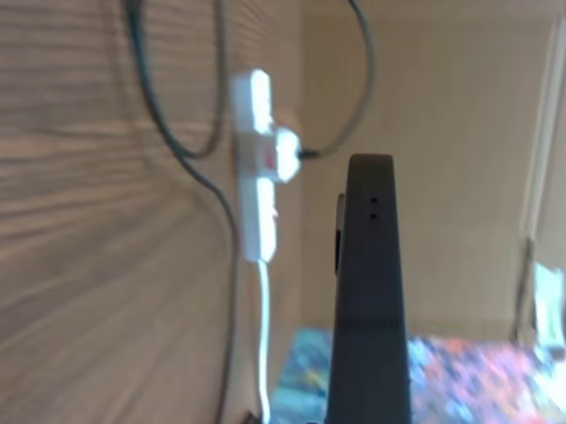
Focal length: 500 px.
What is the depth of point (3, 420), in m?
0.212
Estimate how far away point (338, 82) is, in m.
0.896
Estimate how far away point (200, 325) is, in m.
0.449
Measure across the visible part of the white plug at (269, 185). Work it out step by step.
Actual size ~ 20.6 cm
Endpoints: (263, 71), (273, 255)
Apparent size = sqrt((273 - 263)**2 + (255 - 71)**2) = 184 px
